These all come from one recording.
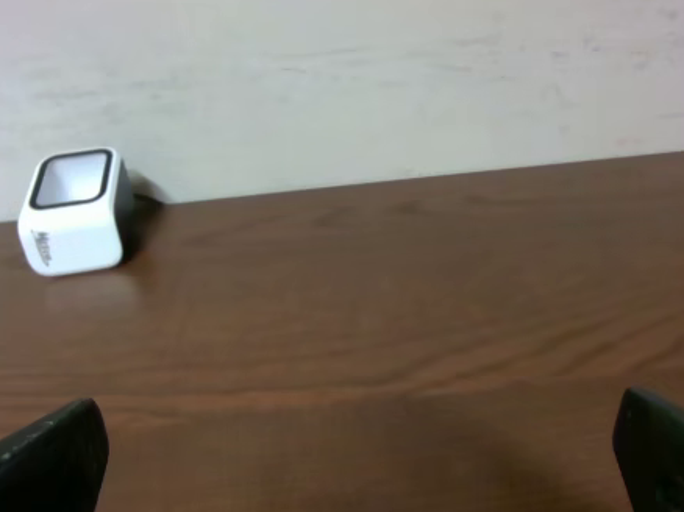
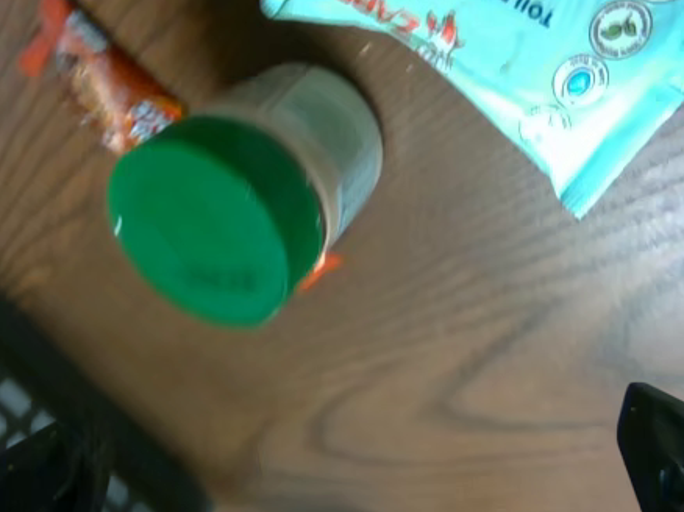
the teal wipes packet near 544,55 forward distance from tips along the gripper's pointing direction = 7.7 cm
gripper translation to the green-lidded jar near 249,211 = left 2.9 cm; up 2.3 cm; forward 6.4 cm
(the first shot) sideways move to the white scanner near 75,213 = left 25.2 cm
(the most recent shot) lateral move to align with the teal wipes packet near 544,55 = right 5.2 cm
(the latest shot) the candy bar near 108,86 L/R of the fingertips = left
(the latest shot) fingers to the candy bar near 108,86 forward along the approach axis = 16.9 cm
